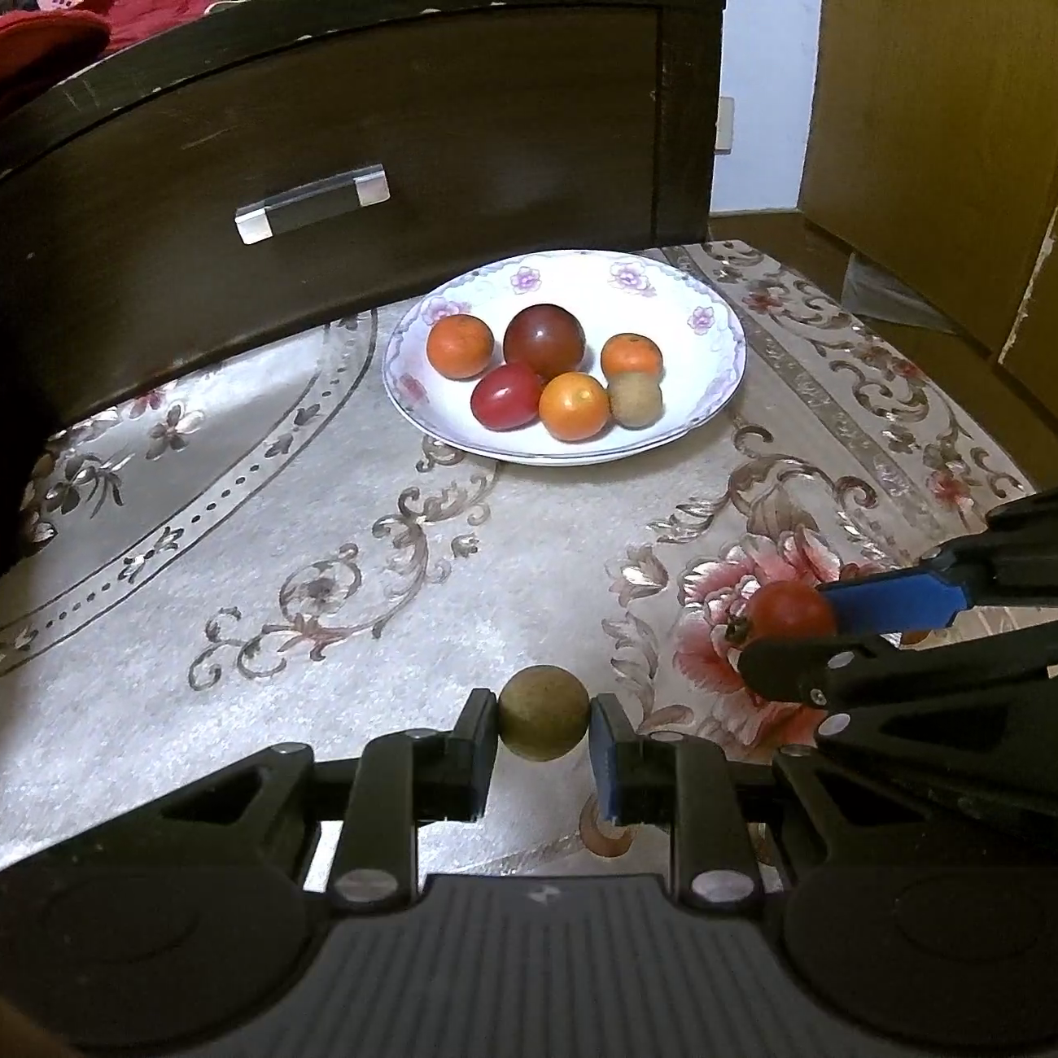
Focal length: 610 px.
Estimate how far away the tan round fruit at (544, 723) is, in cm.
15.4
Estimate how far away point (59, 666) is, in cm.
22.5
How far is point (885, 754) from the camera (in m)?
0.085
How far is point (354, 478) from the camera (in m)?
0.285
